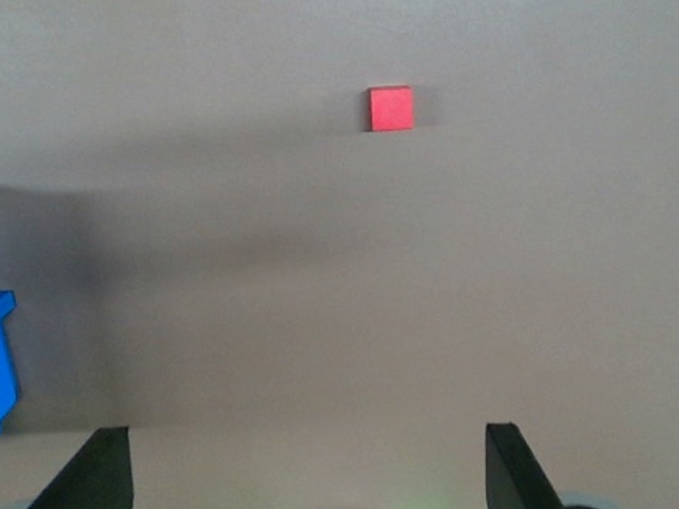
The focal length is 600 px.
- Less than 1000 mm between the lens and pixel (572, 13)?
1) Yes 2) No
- 1
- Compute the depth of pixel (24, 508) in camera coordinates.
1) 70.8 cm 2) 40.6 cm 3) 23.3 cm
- 1
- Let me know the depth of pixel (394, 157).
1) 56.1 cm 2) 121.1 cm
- 1
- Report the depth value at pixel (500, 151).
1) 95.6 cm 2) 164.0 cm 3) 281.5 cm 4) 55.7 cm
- 4
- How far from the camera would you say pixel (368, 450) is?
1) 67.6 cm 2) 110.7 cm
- 1
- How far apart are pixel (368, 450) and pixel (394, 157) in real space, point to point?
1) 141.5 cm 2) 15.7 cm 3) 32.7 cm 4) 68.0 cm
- 3
